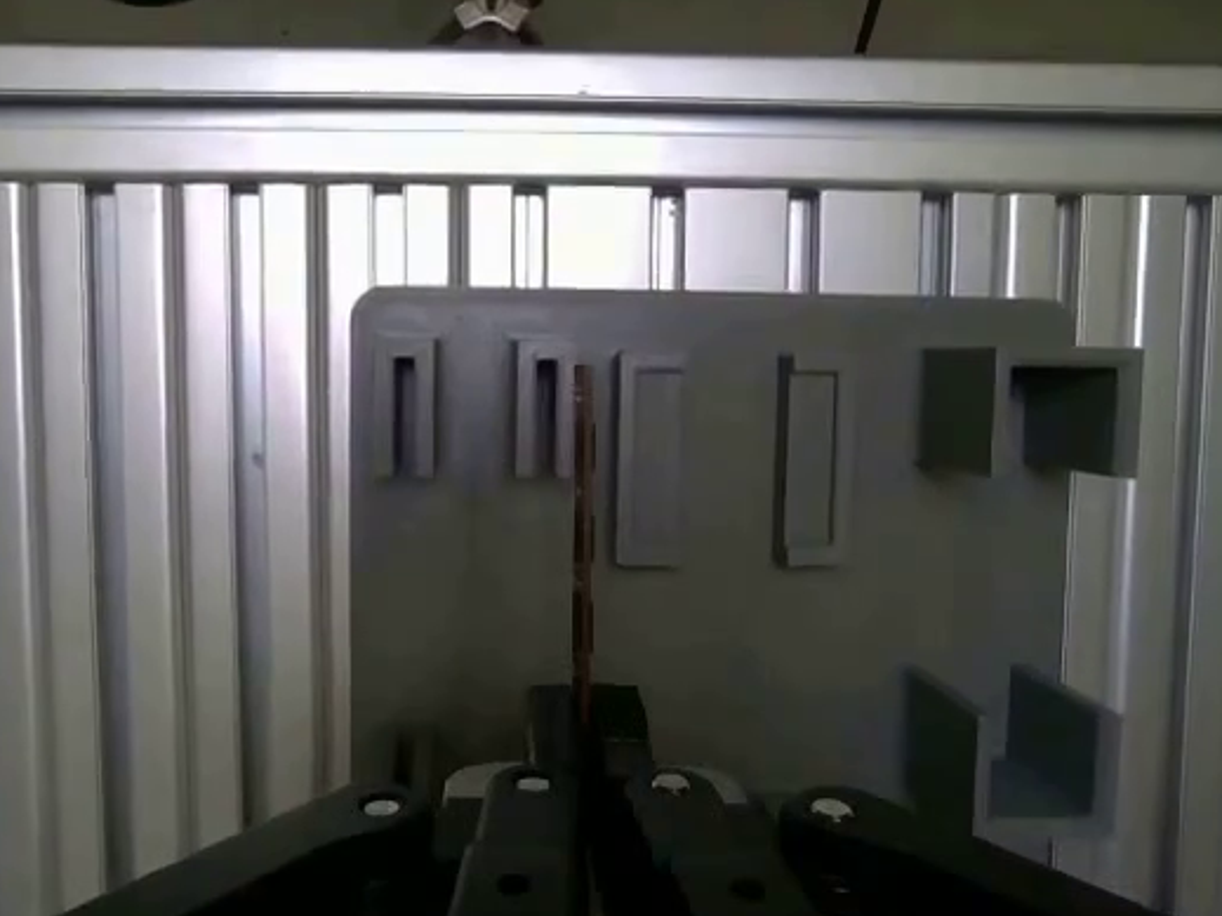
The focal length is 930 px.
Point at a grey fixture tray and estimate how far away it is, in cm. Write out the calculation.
Location: (834, 498)
Edge pixels: (353, 524), (1065, 568)
Size in the image = sqrt((1065 - 353)**2 + (568 - 524)**2) = 713 px
Physical size ~ 20.5 cm
Distance from the camera = focal length * physical size / size in the image = 930 * 20.5 / 713 = 26.7 cm
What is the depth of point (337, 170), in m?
0.256
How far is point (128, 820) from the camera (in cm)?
26.6
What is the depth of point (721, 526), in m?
0.260
